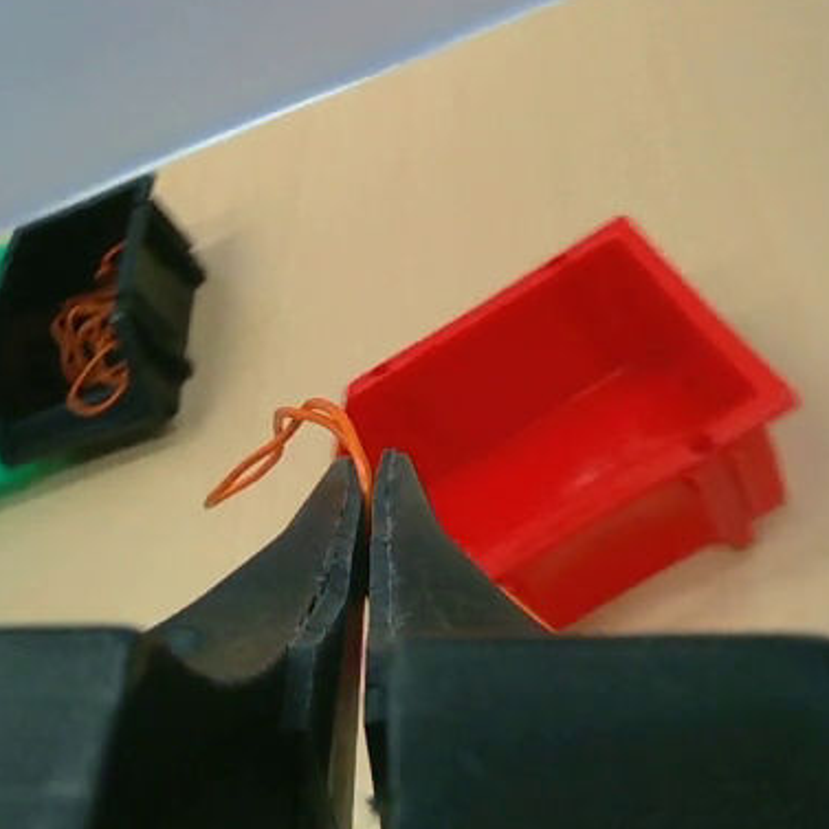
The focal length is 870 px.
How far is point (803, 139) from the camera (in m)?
0.45
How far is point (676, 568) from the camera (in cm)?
34.4
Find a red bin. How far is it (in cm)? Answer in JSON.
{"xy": [579, 423], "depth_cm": 40.4}
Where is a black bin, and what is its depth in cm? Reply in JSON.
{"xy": [56, 253], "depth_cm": 62.8}
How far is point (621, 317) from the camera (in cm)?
39.4
